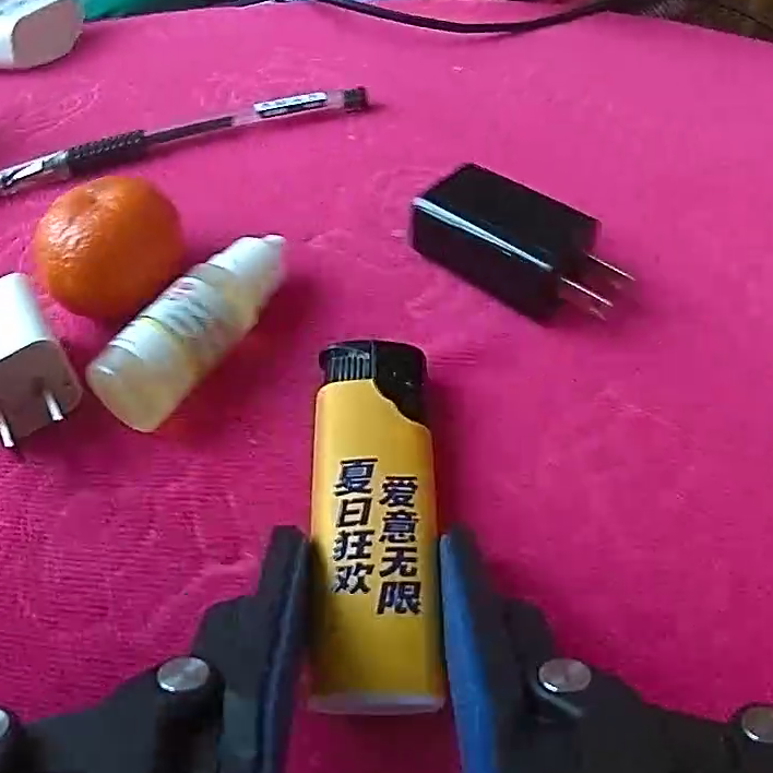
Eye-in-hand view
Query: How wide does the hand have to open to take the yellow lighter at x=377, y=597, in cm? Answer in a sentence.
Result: It measures about 2.3 centimetres.
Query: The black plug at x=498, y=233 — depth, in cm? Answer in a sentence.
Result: The black plug at x=498, y=233 sits about 16.3 centimetres away.
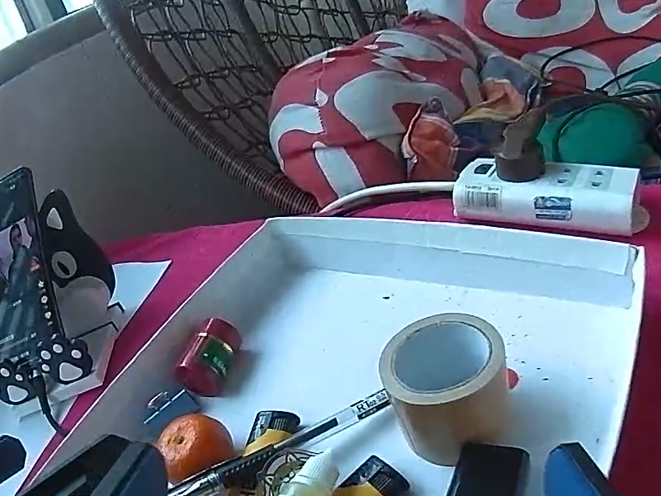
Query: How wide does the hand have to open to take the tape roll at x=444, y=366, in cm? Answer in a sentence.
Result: It measures about 4.6 centimetres.
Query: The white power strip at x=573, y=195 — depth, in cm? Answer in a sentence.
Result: The white power strip at x=573, y=195 sits about 28.8 centimetres away.
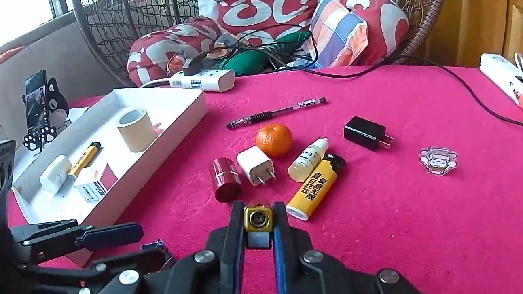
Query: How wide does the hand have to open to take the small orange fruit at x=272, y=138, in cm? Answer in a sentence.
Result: It measures about 4.0 centimetres.
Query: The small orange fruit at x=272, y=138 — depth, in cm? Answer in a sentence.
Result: The small orange fruit at x=272, y=138 sits about 26.8 centimetres away.
